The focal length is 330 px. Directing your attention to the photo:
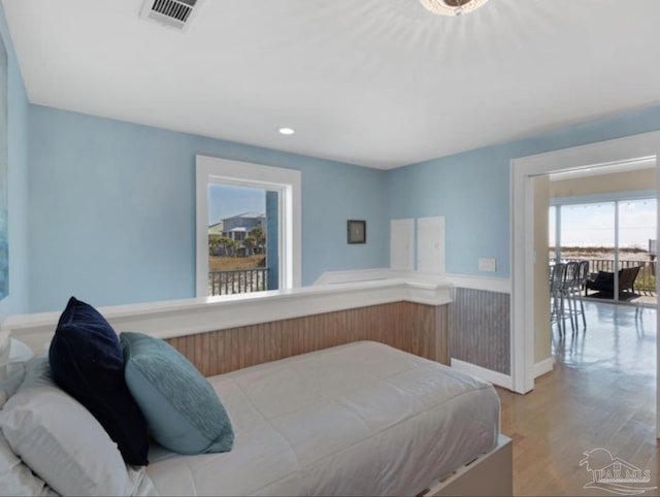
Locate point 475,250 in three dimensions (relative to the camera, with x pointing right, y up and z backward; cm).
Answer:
(149, -2, -340)

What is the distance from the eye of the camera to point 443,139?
10.1ft

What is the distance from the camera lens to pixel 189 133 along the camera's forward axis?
9.33ft

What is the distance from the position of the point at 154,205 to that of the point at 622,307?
8231 mm

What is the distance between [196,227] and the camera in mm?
2895

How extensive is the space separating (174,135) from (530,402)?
149 inches

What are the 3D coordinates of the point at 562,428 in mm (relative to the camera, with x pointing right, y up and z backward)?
(1700, -1315, -2438)

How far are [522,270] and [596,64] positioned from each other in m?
1.77

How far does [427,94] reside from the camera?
83.3 inches

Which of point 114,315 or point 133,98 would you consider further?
point 133,98

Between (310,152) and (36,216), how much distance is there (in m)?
2.31

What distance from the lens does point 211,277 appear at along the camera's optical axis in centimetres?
310

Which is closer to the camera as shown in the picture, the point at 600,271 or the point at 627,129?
the point at 627,129

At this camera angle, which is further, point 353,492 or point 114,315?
point 114,315

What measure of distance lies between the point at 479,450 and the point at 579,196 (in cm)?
718

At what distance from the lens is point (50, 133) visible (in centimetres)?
228

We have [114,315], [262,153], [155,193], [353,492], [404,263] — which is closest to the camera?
[353,492]

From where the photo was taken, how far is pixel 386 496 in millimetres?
1068

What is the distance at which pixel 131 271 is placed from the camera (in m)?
2.60

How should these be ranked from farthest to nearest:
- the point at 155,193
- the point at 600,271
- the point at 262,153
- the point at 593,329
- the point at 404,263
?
the point at 600,271
the point at 593,329
the point at 404,263
the point at 262,153
the point at 155,193

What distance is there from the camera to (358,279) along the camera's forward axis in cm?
410

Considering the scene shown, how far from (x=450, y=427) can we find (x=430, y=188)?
2.97 m

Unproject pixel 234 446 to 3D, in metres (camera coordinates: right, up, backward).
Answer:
(-0.29, -0.61, -1.02)
